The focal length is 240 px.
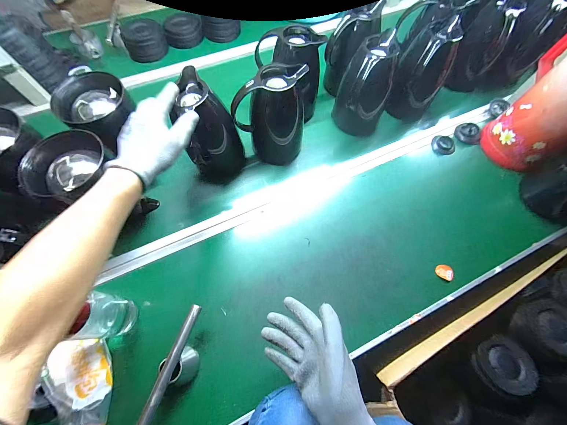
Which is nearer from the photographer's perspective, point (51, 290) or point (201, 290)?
point (51, 290)

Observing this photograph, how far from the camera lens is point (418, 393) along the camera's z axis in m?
0.57

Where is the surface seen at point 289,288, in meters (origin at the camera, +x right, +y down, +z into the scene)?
(0.012, 0.154, 0.492)

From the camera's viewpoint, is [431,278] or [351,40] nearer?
[431,278]

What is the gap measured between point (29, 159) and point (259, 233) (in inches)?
16.14

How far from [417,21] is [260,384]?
925 millimetres

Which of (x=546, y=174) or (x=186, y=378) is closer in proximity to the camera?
(x=186, y=378)

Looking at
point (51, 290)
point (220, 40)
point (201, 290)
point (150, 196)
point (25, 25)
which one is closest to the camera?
point (51, 290)

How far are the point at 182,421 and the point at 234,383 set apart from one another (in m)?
0.10

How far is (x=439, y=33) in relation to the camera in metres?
0.55

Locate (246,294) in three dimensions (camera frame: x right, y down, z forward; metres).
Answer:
(-0.074, 0.165, 0.486)

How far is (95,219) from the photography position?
0.899 feet

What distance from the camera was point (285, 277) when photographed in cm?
50.1

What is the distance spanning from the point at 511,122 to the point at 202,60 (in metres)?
0.87

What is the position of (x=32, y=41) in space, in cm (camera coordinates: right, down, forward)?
(-66.2, -45.1, 63.7)

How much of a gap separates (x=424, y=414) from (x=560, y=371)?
0.29 metres

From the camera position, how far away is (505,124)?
0.58m

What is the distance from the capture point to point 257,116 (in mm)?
529

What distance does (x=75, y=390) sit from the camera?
1.224ft

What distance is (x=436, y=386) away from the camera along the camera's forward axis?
22.65 inches

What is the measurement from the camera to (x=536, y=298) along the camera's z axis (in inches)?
21.27

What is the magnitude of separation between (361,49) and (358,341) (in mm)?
599

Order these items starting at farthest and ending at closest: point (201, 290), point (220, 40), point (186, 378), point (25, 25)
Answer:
point (220, 40)
point (25, 25)
point (201, 290)
point (186, 378)
